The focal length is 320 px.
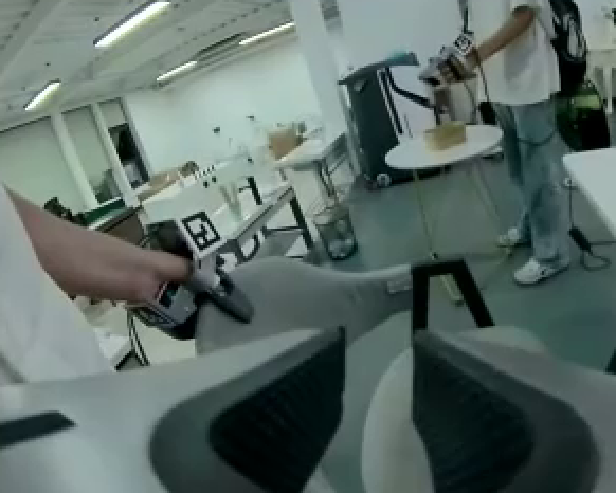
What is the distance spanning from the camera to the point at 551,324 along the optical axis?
3.229ft

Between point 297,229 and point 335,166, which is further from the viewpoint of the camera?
point 335,166

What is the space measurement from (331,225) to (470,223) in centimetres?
85.0

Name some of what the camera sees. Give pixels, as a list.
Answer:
- chair (318, 297)

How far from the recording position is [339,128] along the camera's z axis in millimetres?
2985

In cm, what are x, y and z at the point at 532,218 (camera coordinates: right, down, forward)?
(92.5, -8.1, 112.0)

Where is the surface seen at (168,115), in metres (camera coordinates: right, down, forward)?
(-2.514, -2.156, 5.222)

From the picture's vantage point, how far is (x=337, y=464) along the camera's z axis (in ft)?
3.11

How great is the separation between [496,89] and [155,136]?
5.71 m

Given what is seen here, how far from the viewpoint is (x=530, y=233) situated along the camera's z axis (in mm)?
1318

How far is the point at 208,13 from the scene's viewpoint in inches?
145.53

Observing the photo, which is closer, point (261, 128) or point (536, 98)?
point (536, 98)

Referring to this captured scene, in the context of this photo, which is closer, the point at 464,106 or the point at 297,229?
the point at 297,229

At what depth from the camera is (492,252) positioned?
1450 millimetres

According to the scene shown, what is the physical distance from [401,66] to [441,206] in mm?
1203

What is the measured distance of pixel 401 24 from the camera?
110.77 inches

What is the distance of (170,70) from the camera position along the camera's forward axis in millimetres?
4647

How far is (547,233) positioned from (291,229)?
1.64 m
